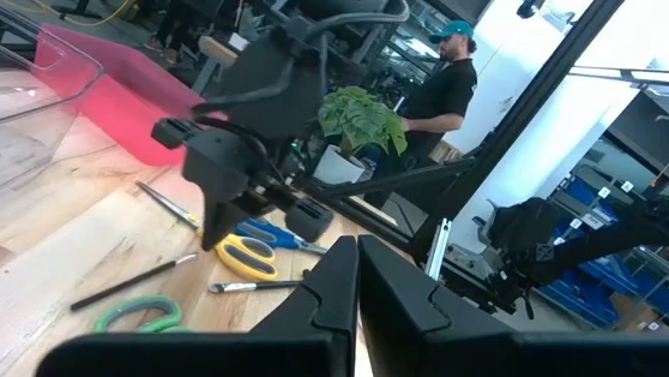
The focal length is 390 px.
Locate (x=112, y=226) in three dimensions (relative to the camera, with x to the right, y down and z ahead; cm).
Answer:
(-21.2, 3.6, 36.5)

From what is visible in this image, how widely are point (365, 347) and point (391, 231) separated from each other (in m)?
0.40

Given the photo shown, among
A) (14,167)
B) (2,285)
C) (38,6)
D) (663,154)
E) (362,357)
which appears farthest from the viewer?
(663,154)

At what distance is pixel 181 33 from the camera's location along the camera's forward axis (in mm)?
3547

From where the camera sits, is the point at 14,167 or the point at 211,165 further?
the point at 14,167

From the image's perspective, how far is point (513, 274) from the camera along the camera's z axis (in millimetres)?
879

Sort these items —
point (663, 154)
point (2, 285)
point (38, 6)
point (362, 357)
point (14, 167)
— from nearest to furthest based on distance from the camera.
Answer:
point (2, 285)
point (14, 167)
point (362, 357)
point (38, 6)
point (663, 154)

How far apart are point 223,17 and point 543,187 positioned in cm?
334.6

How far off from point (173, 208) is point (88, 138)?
0.492 ft

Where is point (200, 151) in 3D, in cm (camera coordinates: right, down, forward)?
(-9.9, -2.7, 28.5)

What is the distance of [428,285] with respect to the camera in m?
0.07

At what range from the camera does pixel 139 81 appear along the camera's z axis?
69.9 centimetres

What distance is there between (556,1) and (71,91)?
4258 millimetres

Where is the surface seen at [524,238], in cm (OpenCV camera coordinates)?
(170.5, 44.7, 351.2)

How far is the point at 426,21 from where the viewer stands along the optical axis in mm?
4243

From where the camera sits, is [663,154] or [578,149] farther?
[663,154]

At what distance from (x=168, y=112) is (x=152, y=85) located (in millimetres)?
58

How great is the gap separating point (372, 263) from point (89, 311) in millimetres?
276

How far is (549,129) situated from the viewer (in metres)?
3.57

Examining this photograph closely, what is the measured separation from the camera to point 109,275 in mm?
315

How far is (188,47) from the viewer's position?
3588 millimetres

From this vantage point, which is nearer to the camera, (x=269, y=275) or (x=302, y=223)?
(x=302, y=223)

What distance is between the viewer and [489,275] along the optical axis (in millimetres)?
926
